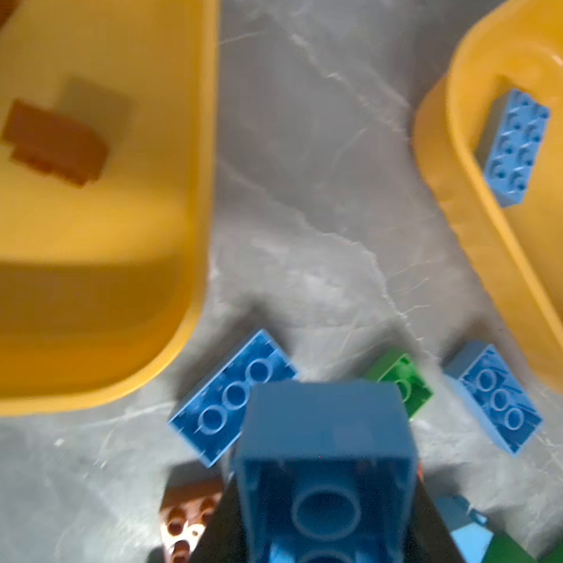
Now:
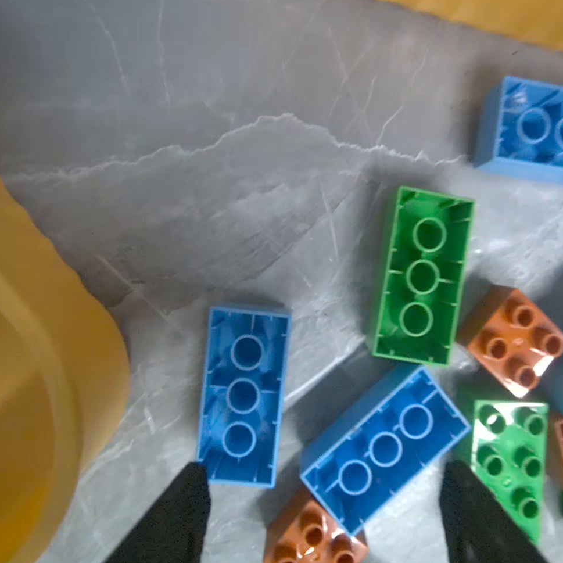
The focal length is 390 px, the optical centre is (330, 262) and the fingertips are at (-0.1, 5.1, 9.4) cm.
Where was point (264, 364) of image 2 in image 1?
[259, 386]
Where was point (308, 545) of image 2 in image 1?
[197, 522]
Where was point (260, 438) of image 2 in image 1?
[224, 429]
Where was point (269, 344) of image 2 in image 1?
[271, 376]
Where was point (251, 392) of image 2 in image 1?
[240, 396]
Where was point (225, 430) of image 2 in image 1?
[209, 407]
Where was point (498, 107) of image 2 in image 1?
[478, 355]
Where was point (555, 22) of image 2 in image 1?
[528, 339]
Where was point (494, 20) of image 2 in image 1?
[502, 310]
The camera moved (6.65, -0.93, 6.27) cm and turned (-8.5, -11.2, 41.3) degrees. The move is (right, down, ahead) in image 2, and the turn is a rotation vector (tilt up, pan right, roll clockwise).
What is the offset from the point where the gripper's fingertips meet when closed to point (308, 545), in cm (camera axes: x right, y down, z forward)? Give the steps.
In image 1: (197, 522)
Lens distortion: small, but non-square pixels can throw off triangulation
Estimated depth ~ 15.7 cm
Right of the camera ~ -0.9 cm
Down from the camera ~ 10.7 cm
From the fingertips = (right, down, depth) - fingertips = (-0.9, 10.7, 15.7) - (-0.1, 5.1, 9.4) = (-0.8, 5.6, 6.3) cm
Is that point where the fingertips would close? no
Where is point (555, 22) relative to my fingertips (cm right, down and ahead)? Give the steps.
In image 1: (528, 339)
Lens distortion: small, but non-square pixels can throw off triangulation
Estimated depth ~ 15.1 cm
Right of the camera ~ 8.8 cm
Down from the camera ~ -8.7 cm
From the fingertips = (right, down, depth) - fingertips = (8.8, -8.7, 15.1) - (-0.1, 5.1, 9.4) = (8.9, -13.8, 5.7) cm
Is that point where the fingertips would close? no
